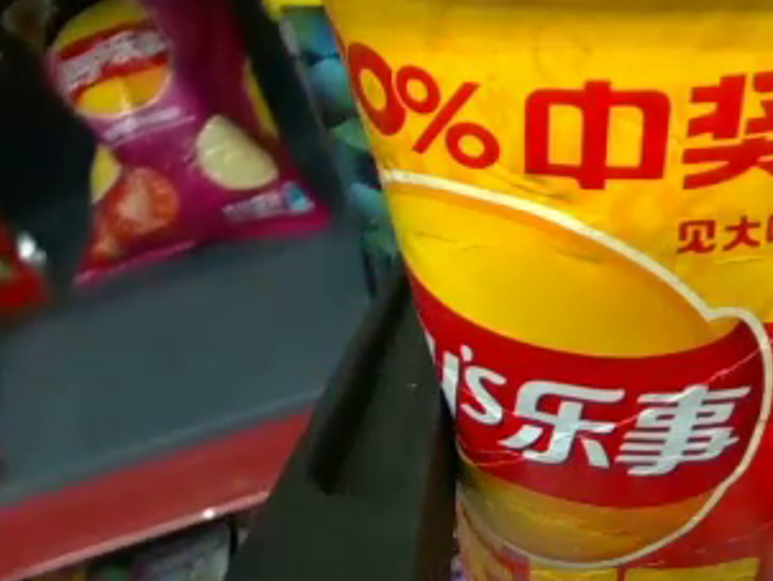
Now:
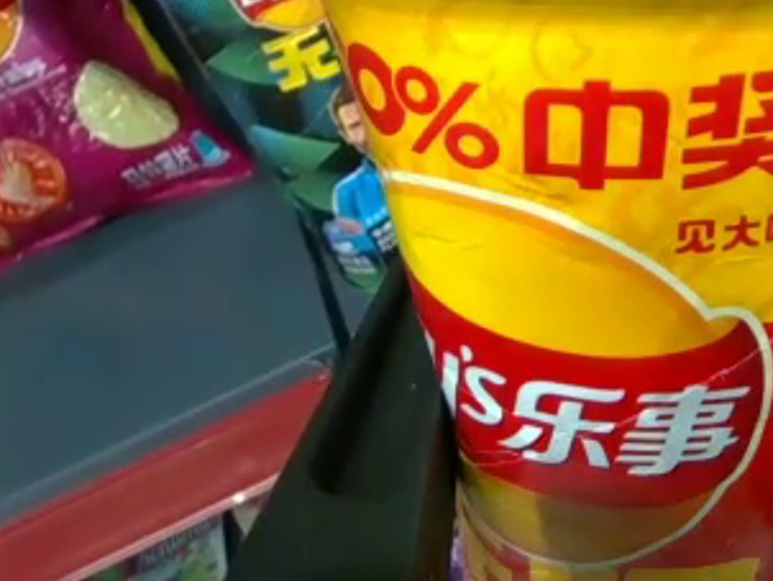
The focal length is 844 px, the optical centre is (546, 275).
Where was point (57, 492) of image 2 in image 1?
[138, 459]
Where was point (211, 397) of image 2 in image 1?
[276, 398]
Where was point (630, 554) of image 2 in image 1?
moved
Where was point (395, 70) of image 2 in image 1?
on the gripper
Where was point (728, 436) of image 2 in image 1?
on the gripper
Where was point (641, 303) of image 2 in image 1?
moved
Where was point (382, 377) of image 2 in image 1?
on the gripper
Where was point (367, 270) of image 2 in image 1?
hidden
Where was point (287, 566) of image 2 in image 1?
on the gripper
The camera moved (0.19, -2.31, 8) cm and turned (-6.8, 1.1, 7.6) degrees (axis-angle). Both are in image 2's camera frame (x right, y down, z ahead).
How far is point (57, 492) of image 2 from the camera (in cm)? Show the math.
In image 1: (138, 459)
Lens distortion: small
Corrected for the turn = (138, 459) rotated by (6.8, -1.1, -7.6) degrees = (148, 410)
Parallax in x = 148 - 57 = 91 px
Pixels from centre = 148 - 546 = -398 px
Depth = (focal length * move right - pixels from centre * move ahead) / parallax = (844 * 0.19 - (-398) * 8) / 91 = (160.36 - (-3184)) / 91 = 3344.36 / 91 = 36.8 cm
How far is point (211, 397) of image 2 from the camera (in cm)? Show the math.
In image 1: (276, 398)
Lens distortion: small
Corrected for the turn = (276, 398) rotated by (6.8, -1.1, -7.6) degrees = (274, 333)
Parallax in y = 333 - 397 = -64 px
Pixels from centre = 333 - 275 = 58 px
Depth = (focal length * move down - pixels from centre * move ahead) / parallax = (844 * (-2.31) - 58 * 8) / (-64) = (-1949.64 - 464) / (-64) = -2413.64 / (-64) = 37.7 cm
